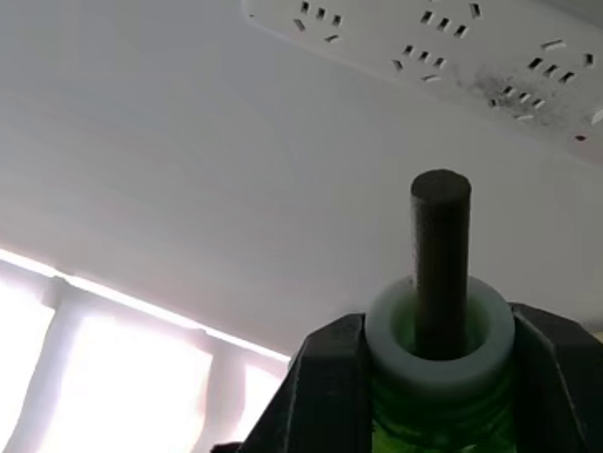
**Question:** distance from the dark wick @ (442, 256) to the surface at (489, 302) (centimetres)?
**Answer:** Approx. 1.4 centimetres

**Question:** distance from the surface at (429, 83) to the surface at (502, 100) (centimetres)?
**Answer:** Approx. 2.8 centimetres

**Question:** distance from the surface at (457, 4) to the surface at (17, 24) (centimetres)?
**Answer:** Approx. 31.5 centimetres

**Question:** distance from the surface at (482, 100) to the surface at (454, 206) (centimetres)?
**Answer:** Approx. 18.3 centimetres

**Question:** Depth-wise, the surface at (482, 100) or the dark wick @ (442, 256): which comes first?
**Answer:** The dark wick @ (442, 256)

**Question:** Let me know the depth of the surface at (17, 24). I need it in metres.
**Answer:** Approx. 0.419 metres

